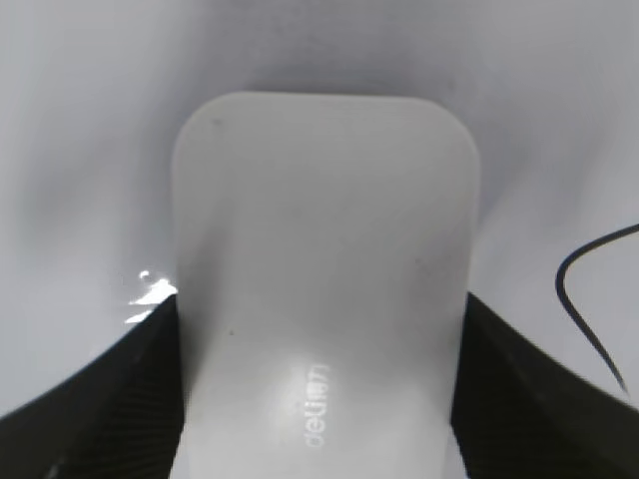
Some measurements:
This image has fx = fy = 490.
(1) If I'm looking through this camera, how far away is the eraser located at <324, 248>? In inches, please.
Solution: 3.9 inches
(2) Can you estimate how far the eraser located at <324, 248> is from pixel <233, 88>? In inches, please.
Solution: 2.1 inches
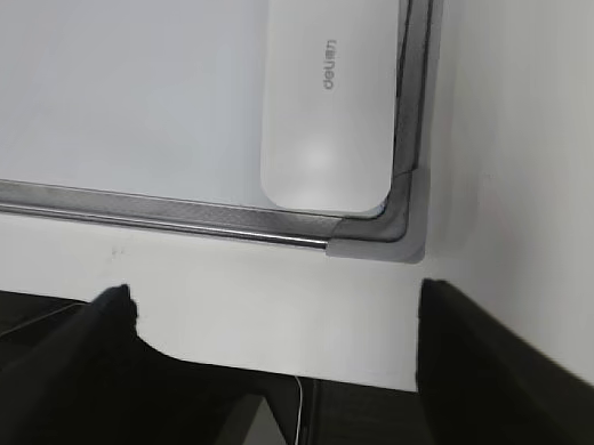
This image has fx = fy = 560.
(3) If I'm looking through this camera, how far away is pixel <184, 86>? In inches, please.
Solution: 11.5 inches
(4) Can you estimate how far pixel <40, 265> is from the dark drop located at <368, 442>? In inches, please.
Solution: 41.6 inches
